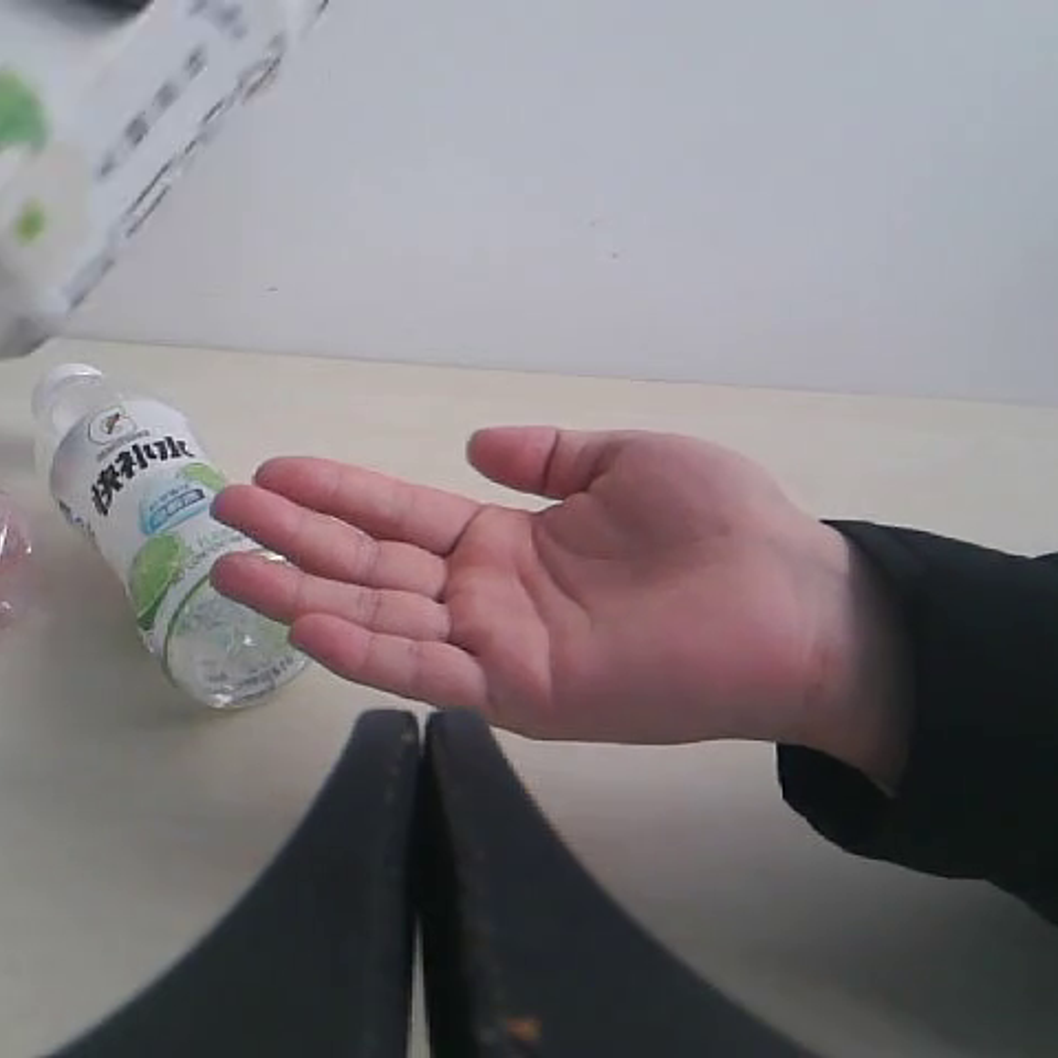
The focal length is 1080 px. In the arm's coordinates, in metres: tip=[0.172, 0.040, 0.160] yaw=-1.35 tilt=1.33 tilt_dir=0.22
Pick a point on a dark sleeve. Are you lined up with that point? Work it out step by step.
Dark sleeve: at (973, 704)
Spot straight below the gripper: below the image
Gap right in the image: about 0.124 m
Gap up in the image: about 0.086 m
Image right, in the arm's axes = (cos(yaw), sin(yaw)) = (cos(-1.35), sin(-1.35)) = (0.219, -0.976)
Image up, in the arm's axes = (-sin(yaw), cos(yaw)) = (0.976, 0.219)
Move = gap right * image right + gap up * image up = 0.124 * (0.219, -0.976) + 0.086 * (0.976, 0.219) = (0.111, -0.102) m
Goal = tip + move = (0.172, 0.040) + (0.111, -0.102) = (0.283, -0.062) m
Length of the move = sqrt(0.111^2 + (-0.102)^2) = 0.151 m
Lined up (within 0.02 m)? 0.151 >= 0.02, so no
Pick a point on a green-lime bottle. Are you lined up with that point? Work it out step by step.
Green-lime bottle: at (166, 552)
Spot straight below the gripper: below the image
Gap right in the image: about -0.081 m
Gap up in the image: about 0.227 m
Image right, in the arm's axes = (cos(yaw), sin(yaw)) = (cos(-1.35), sin(-1.35)) = (0.219, -0.976)
Image up, in the arm's axes = (-sin(yaw), cos(yaw)) = (0.976, 0.219)
Move = gap right * image right + gap up * image up = -0.081 * (0.219, -0.976) + 0.227 * (0.976, 0.219) = (0.204, 0.129) m
Goal = tip + move = (0.172, 0.040) + (0.204, 0.129) = (0.376, 0.169) m
Length of the move = sqrt(0.204^2 + 0.129^2) = 0.241 m
Lined up (within 0.02 m)? 0.241 >= 0.02, so no
